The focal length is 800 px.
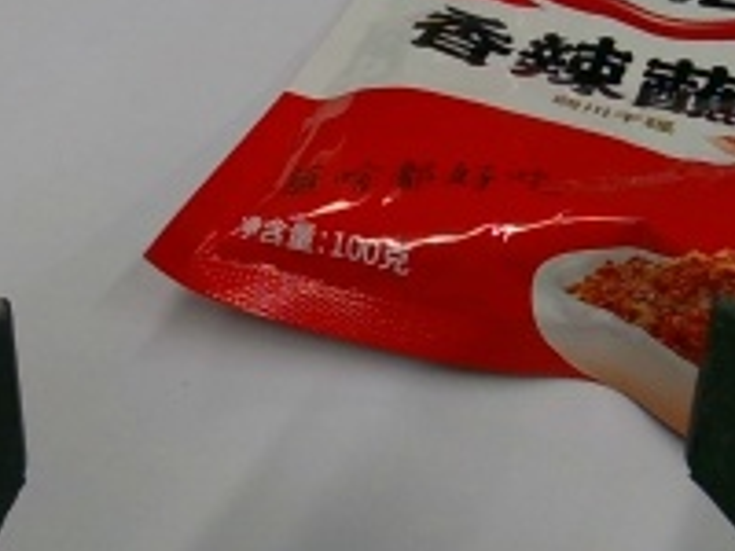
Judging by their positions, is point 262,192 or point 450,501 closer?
point 450,501

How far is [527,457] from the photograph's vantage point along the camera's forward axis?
0.150 metres

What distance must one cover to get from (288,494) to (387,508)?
0.059 feet

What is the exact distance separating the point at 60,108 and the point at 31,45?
30 millimetres

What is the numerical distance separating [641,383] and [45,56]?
174mm

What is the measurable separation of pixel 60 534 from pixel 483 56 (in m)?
0.146

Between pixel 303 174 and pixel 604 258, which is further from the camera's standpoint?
pixel 303 174

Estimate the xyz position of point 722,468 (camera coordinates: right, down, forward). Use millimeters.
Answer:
(40, 22, 96)

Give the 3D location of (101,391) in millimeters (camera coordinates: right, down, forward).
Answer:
(-54, 23, 155)

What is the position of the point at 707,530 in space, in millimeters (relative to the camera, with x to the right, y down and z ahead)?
(57, 44, 143)

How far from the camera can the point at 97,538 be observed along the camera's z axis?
0.138 meters

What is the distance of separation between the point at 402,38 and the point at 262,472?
11.8cm

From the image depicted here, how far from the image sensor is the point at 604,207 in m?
0.151

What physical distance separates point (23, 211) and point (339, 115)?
0.078 metres

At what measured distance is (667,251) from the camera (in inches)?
5.74

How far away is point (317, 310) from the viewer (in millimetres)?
157

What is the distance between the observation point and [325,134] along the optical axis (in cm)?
17.9

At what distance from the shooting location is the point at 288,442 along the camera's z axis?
0.492 feet

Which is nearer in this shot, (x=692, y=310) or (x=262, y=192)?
(x=692, y=310)

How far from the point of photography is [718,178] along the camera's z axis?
162 mm

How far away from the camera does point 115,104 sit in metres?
0.205
